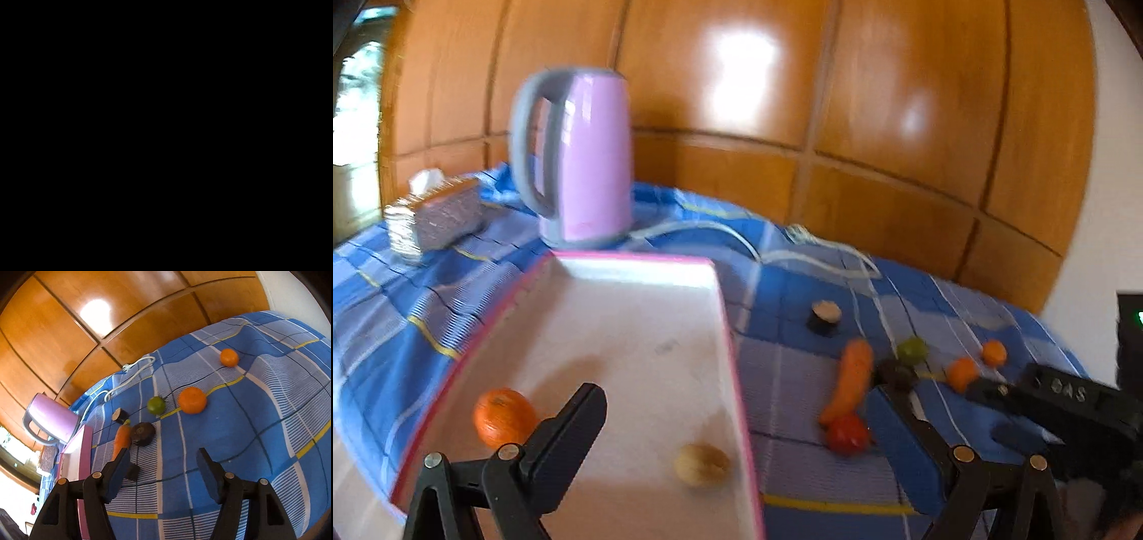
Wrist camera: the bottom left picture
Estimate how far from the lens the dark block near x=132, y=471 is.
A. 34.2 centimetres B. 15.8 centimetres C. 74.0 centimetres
B
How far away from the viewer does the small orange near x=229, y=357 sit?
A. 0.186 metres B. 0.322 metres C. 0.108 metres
A
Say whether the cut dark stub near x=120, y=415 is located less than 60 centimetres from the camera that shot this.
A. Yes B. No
A
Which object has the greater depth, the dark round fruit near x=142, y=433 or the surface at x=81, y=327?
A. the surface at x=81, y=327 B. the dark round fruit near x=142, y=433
A
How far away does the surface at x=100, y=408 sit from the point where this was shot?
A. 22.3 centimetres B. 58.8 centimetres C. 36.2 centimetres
C
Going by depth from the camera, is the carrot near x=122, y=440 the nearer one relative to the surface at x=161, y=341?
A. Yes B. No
A
